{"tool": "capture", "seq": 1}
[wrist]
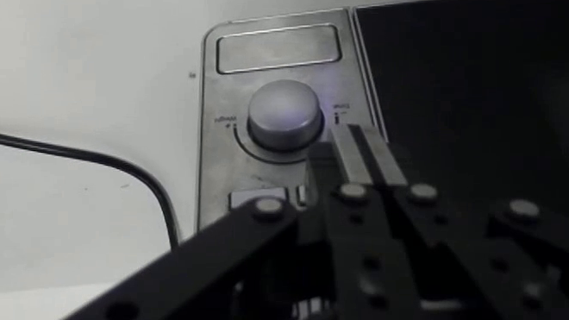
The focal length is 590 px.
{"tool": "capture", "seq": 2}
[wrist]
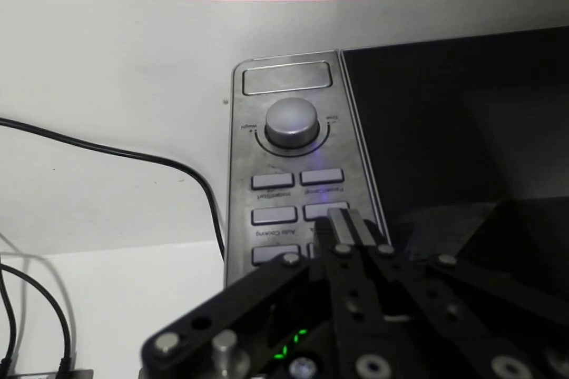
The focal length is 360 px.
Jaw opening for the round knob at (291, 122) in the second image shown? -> It's about 1.2 in across.
